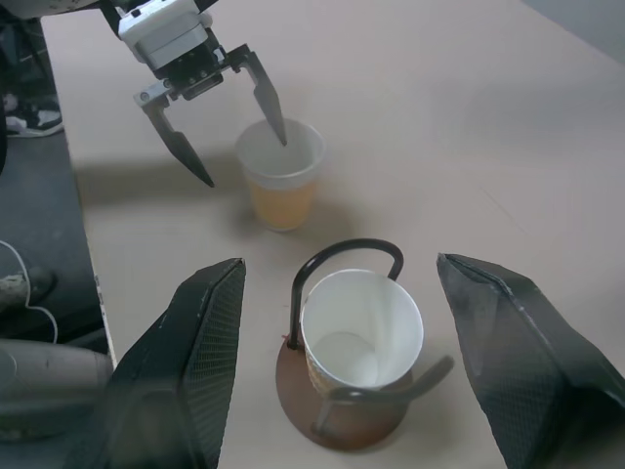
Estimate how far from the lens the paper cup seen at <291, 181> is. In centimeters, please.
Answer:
approx. 30.7 cm
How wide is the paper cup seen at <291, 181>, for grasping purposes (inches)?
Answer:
approx. 2.5 in
